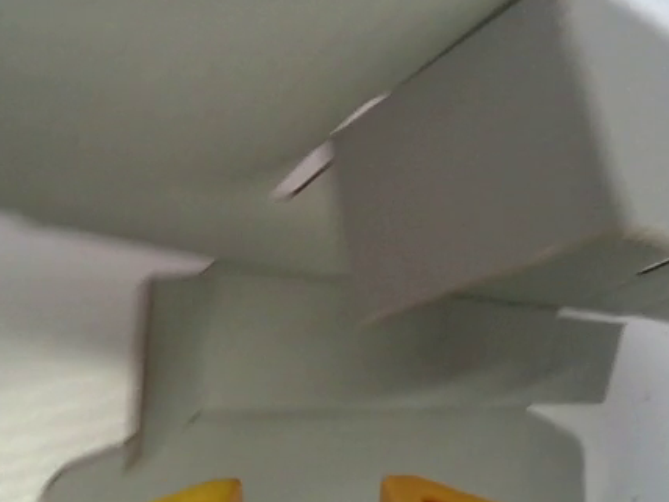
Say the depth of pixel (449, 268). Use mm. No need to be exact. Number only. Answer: 93
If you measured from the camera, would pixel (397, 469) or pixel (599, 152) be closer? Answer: pixel (599, 152)
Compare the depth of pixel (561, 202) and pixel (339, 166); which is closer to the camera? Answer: pixel (561, 202)
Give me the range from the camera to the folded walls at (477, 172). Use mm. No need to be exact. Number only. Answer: 90
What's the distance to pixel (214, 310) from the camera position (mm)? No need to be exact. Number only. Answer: 160
